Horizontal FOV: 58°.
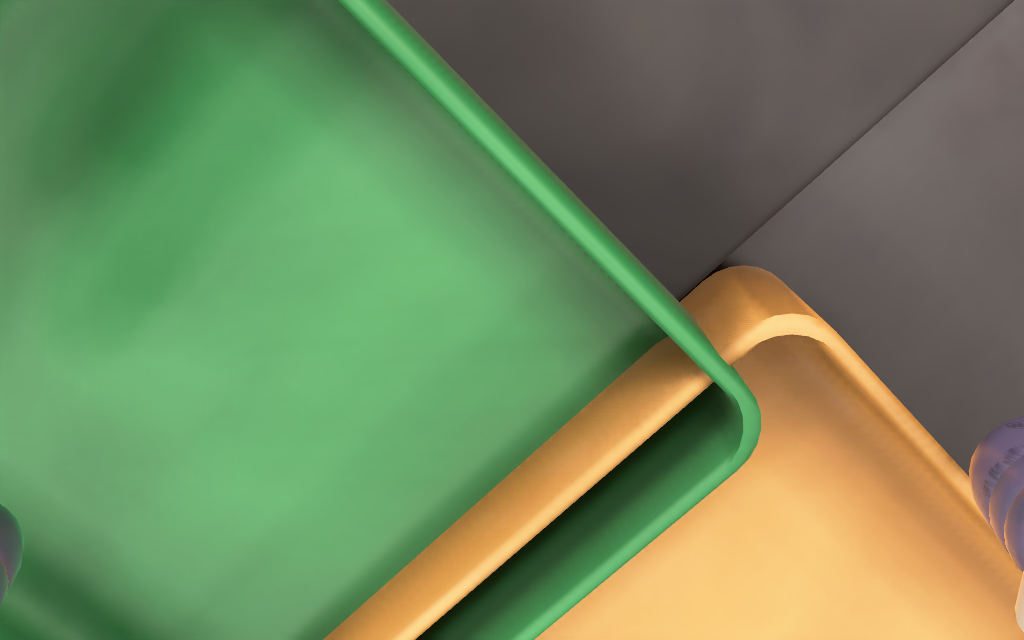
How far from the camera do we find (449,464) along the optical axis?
0.17 meters

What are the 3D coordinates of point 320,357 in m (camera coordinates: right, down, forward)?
(-0.033, 0.006, 0.159)

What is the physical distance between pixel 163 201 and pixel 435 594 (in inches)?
3.07

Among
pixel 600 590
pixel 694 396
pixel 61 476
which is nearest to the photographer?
pixel 694 396

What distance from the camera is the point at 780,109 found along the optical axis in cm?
15.4

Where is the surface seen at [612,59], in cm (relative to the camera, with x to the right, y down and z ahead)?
(1.6, -4.2, 15.0)

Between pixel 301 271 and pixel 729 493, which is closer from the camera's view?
pixel 301 271

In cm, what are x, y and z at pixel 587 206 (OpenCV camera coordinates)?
(1.3, -1.9, 15.8)

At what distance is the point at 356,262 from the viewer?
6.04 inches

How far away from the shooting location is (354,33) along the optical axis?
141mm

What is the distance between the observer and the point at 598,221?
0.483 feet

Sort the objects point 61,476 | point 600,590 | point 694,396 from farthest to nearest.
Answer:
point 600,590 → point 61,476 → point 694,396

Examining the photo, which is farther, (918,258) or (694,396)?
(918,258)

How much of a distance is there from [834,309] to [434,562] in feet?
0.28

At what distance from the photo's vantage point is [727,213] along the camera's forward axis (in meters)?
0.16

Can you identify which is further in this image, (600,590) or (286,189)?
(600,590)

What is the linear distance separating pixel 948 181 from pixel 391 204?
0.323 ft

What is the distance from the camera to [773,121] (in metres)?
0.15

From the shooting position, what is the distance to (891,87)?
15.4 cm

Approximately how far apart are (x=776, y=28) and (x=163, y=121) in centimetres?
9.8

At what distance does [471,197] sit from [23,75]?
7.1cm

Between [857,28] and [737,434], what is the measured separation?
2.70 inches

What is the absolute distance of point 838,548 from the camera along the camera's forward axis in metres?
0.19
